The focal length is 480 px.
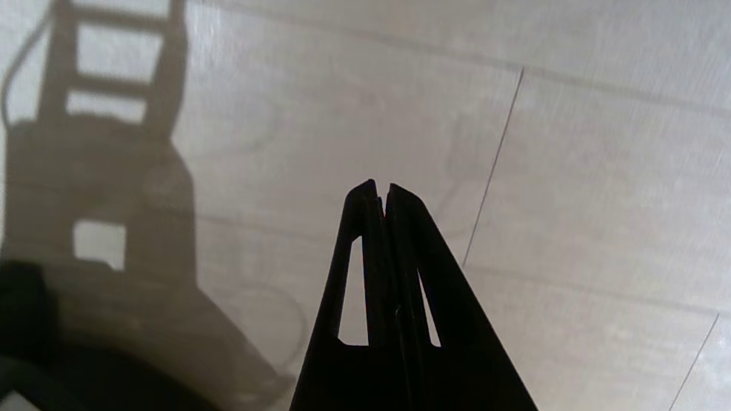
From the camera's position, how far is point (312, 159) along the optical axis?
0.443 m

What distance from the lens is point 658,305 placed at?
49.7 cm

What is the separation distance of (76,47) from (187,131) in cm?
11.7

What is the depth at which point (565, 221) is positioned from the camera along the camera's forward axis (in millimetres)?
467

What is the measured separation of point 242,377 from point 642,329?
0.428 metres

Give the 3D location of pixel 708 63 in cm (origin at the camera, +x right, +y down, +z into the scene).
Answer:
(29.8, -12.4, 42.7)

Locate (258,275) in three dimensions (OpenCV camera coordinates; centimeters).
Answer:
(-10.8, 7.1, 47.7)

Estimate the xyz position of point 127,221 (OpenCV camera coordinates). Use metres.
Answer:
(-0.234, 0.015, 0.458)

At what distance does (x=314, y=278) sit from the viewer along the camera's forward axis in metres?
0.479

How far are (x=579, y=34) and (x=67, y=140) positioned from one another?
0.470m

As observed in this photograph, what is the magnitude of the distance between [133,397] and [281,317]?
0.172m

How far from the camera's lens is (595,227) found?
0.469m

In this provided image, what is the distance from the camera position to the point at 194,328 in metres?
0.493

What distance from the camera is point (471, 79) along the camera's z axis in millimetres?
425

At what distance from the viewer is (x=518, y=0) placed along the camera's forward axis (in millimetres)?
407

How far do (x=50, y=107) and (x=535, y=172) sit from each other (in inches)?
17.79

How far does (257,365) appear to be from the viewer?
50.7cm

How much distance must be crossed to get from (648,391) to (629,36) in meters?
0.373
